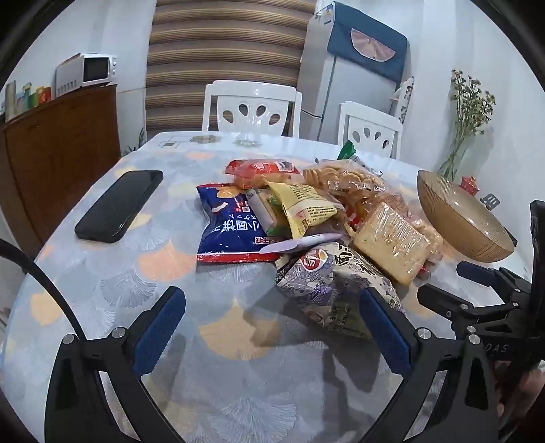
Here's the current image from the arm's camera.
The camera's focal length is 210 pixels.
Camera-to-point at (385, 75) range (centimetres)? Just the number. 87.7
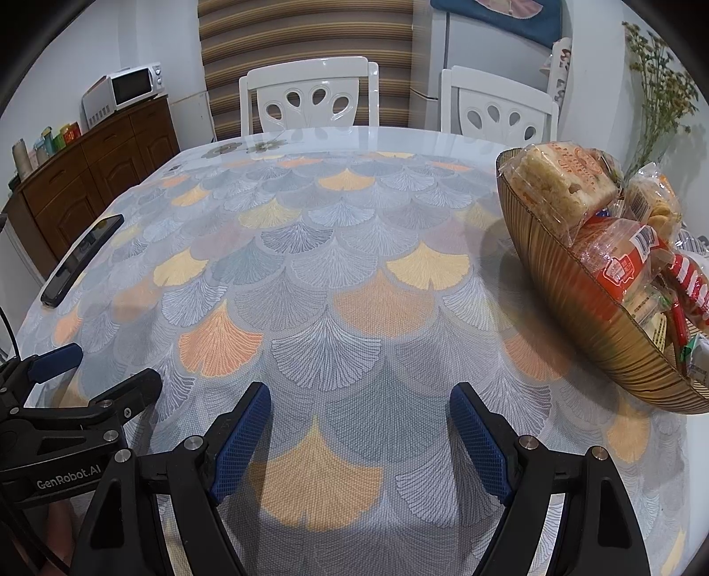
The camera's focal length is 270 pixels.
Camera-to-point at (508, 361) range (centimetres)? Just the number. 13.3
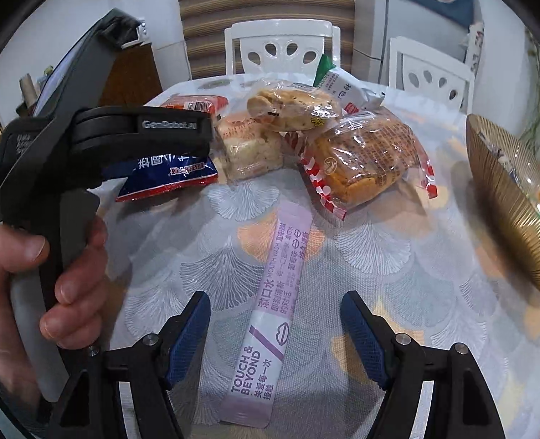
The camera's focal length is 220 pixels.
Camera-to-point at (279, 372) range (centimetres)? Just the number. 8.6
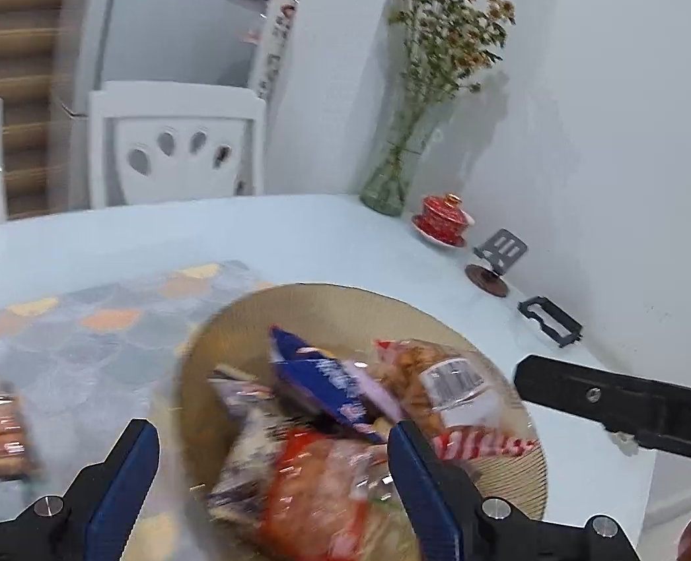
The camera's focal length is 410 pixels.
Camera-to-point at (90, 152) range (centimetres)? Just the number. 53.6
